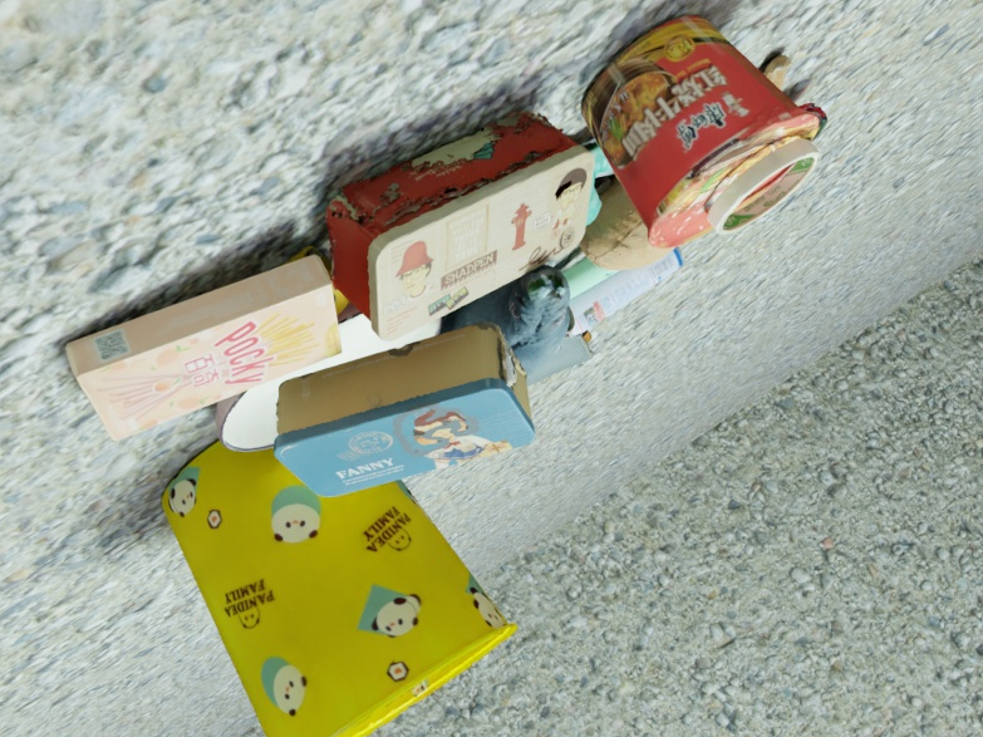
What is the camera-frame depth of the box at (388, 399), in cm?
79.5
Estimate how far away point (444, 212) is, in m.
0.695
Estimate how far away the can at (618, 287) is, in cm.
111.5
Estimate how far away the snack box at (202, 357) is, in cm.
71.0
